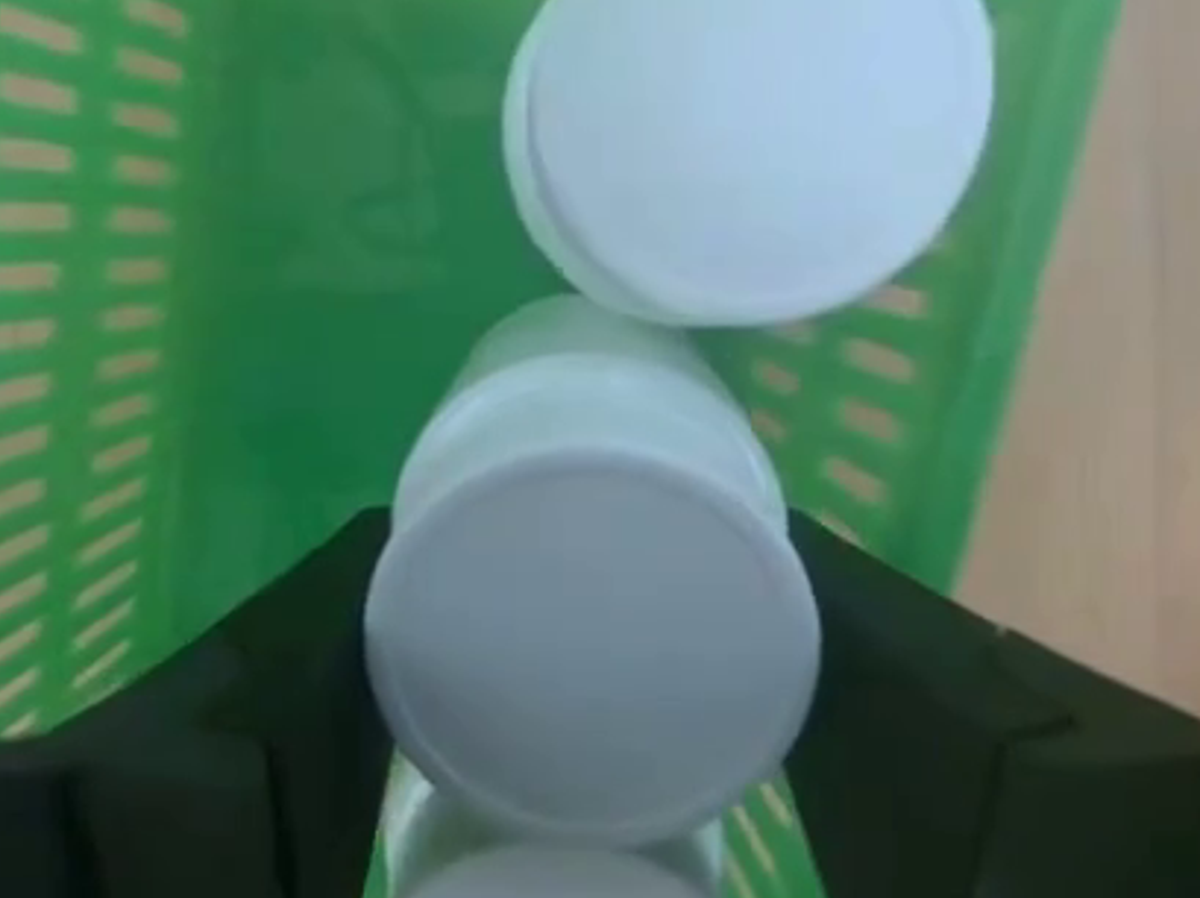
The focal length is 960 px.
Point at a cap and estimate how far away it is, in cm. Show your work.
Pixel: (409, 685)
Edge pixels: (388, 544), (787, 744)
Size in the image = √((787 - 388)² + (744 - 544)²) = 446 px
Actual size ≈ 3.8 cm
Depth = focal length · actual size / size in the image = 960 · 3.8 / 446 = 8.2 cm
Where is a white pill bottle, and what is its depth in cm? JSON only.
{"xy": [591, 611], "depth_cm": 7.6}
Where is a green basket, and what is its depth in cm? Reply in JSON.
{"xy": [60, 333], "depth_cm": 12.1}
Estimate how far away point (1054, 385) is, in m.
0.15
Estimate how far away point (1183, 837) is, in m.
0.04
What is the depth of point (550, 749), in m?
0.08
